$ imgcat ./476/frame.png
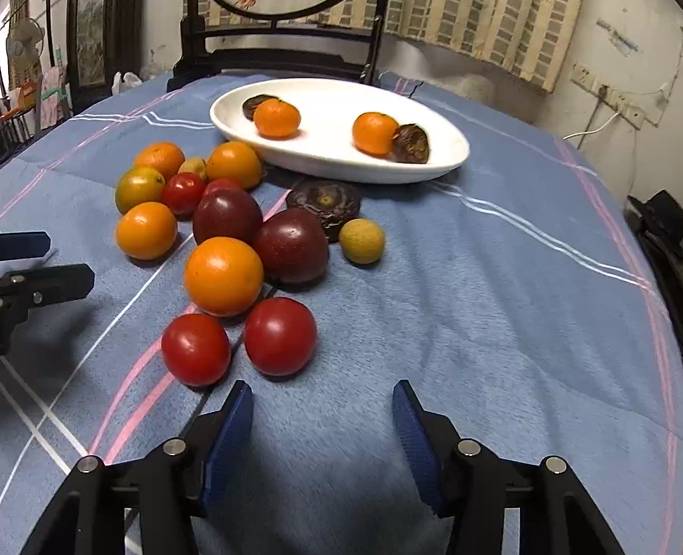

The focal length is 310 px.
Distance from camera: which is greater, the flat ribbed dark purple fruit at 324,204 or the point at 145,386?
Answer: Between the flat ribbed dark purple fruit at 324,204 and the point at 145,386, the object deeper in the scene is the flat ribbed dark purple fruit at 324,204.
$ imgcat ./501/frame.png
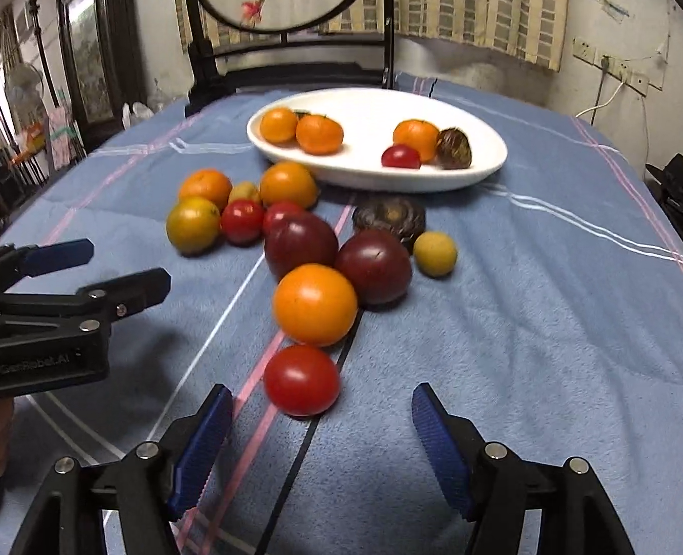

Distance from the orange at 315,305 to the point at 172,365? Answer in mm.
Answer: Taking depth into account, the point at 172,365 and the orange at 315,305 are 83 millimeters apart.
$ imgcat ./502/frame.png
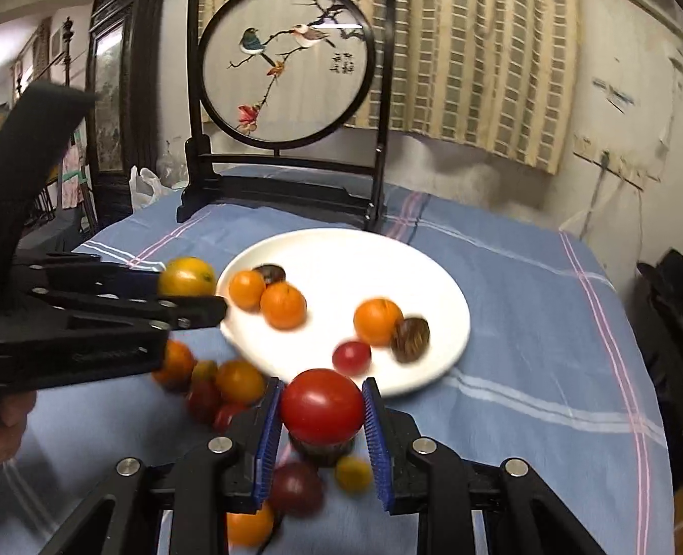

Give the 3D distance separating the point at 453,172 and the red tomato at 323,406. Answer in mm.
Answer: Going straight from the point at 453,172 to the red tomato at 323,406 covers 1102 millimeters.
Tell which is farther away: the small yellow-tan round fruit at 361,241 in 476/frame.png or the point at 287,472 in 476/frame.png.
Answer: Comparing how far the small yellow-tan round fruit at 361,241 in 476/frame.png and the point at 287,472 in 476/frame.png are from the camera, the farther is the small yellow-tan round fruit at 361,241 in 476/frame.png.
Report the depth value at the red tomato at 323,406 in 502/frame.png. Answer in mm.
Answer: The range from the camera to the red tomato at 323,406 in 502/frame.png is 101 millimeters.
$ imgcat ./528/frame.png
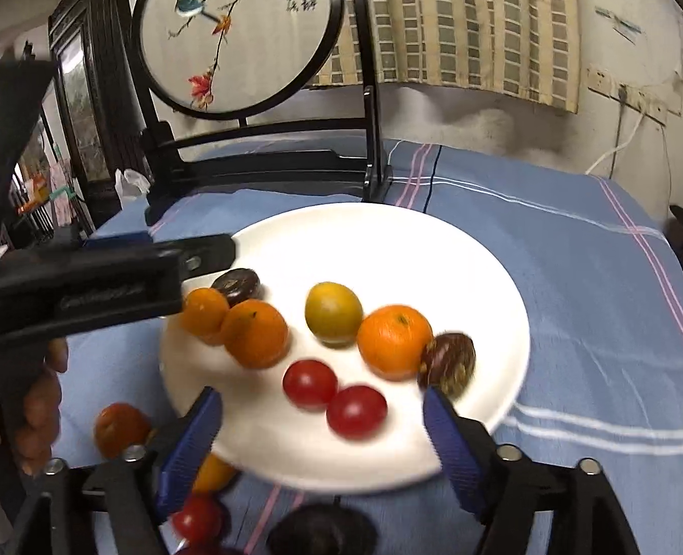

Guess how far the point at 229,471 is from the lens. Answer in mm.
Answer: In camera coordinates, the point at 229,471 has a depth of 132 millimeters.
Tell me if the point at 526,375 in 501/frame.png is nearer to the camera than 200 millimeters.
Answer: Yes
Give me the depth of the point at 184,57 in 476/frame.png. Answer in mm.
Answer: By my estimate, the point at 184,57 in 476/frame.png is 415 millimeters from the camera.
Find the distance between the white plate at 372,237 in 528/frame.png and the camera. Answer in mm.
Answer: The white plate at 372,237 in 528/frame.png is at a depth of 287 millimeters.
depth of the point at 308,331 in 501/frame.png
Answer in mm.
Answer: Looking through the camera, the point at 308,331 in 501/frame.png is about 130 millimeters away.
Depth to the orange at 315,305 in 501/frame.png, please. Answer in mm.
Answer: From the lens, the orange at 315,305 in 501/frame.png is about 129 millimeters away.
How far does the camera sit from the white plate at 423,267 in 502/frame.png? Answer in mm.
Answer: The camera is separated from the white plate at 423,267 in 502/frame.png by 370 millimeters.
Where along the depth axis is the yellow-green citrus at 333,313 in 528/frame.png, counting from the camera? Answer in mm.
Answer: The distance from the camera to the yellow-green citrus at 333,313 in 528/frame.png comes out to 196 millimeters.
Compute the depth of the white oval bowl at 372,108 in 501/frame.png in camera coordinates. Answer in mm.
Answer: The depth of the white oval bowl at 372,108 in 501/frame.png is 358 millimeters.
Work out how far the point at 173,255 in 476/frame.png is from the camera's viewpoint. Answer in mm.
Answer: The distance from the camera to the point at 173,255 in 476/frame.png is 168 millimeters.
